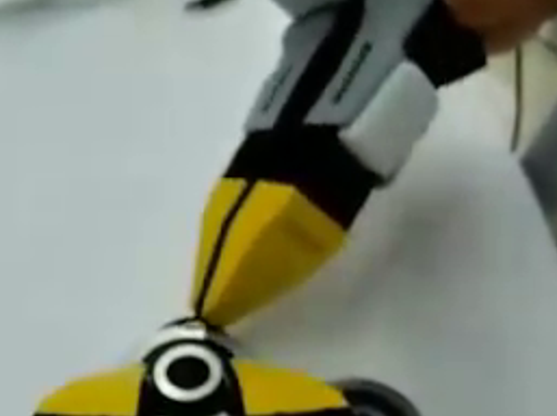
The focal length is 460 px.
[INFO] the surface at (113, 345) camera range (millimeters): 152
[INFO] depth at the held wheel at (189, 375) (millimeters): 128
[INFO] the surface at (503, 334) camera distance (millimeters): 165
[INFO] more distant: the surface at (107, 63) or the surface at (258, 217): surface at (107, 63)
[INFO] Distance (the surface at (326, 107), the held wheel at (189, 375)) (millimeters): 91
